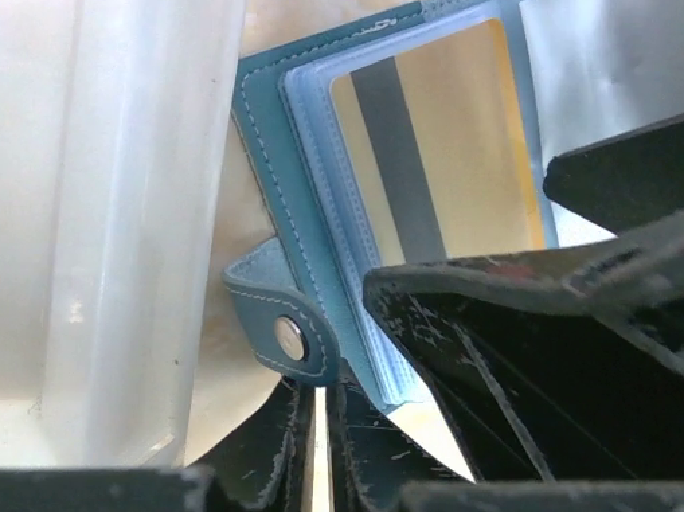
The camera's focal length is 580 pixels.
1. Is the card holder near (x=344, y=69) positioned less than 10 centimetres from the arm's fingertips?
yes
